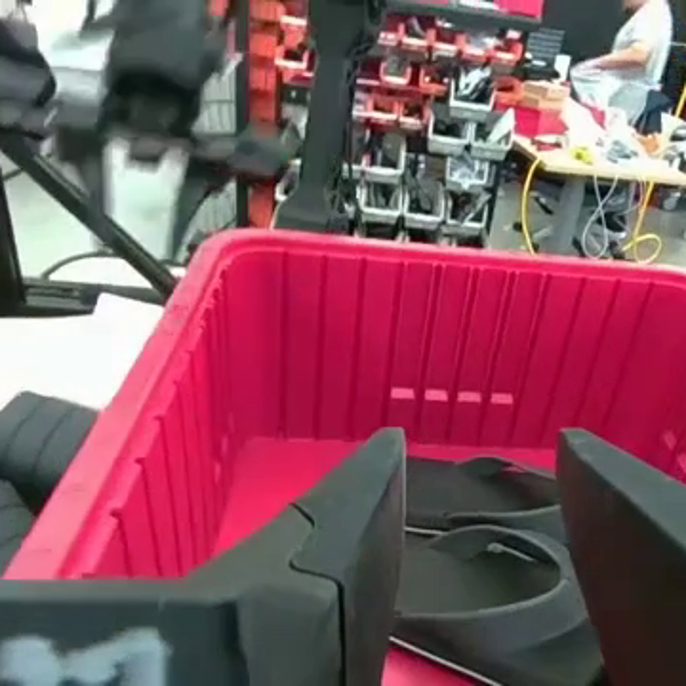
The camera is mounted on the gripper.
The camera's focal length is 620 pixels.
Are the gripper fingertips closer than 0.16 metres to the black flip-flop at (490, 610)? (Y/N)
N
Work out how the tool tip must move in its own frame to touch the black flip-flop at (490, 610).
right by 0.038 metres, then down by 0.259 metres, then forward by 0.231 metres
